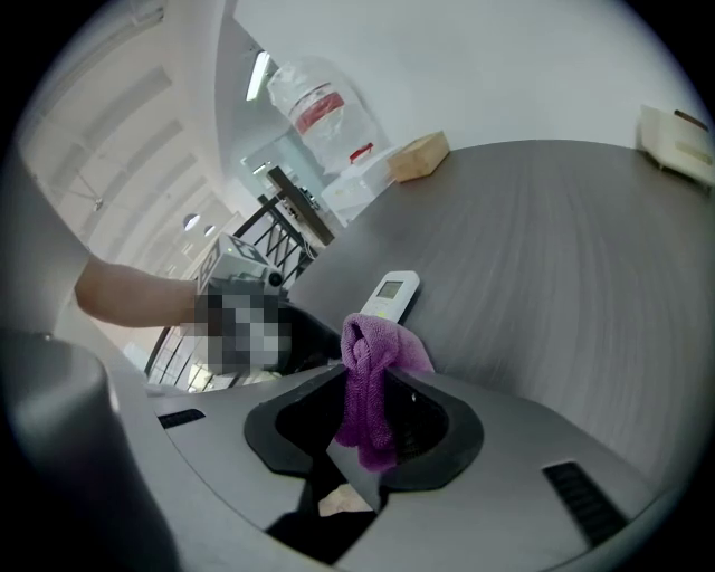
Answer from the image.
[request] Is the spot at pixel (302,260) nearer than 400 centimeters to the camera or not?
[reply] Yes
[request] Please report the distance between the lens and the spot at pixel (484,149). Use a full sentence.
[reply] The distance between the camera and the spot at pixel (484,149) comes out to 36.2 centimeters.
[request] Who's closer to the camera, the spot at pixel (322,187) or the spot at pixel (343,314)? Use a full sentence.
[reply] Between the spot at pixel (322,187) and the spot at pixel (343,314), the lens is nearest to the spot at pixel (343,314).
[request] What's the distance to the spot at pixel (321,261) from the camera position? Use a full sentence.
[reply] Relative to the camera, the spot at pixel (321,261) sits at a depth of 38.7 centimeters.
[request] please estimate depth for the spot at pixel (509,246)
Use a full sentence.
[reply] In camera coordinates, the spot at pixel (509,246) has a depth of 15.4 centimeters.
